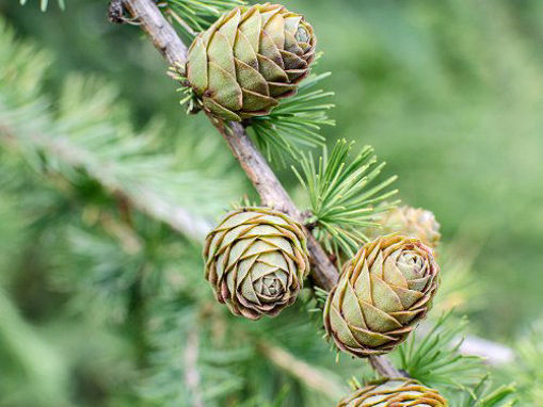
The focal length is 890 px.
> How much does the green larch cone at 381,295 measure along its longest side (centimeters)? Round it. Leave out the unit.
3
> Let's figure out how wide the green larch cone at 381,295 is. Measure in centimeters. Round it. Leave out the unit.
2
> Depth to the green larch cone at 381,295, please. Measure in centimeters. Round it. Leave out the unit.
18
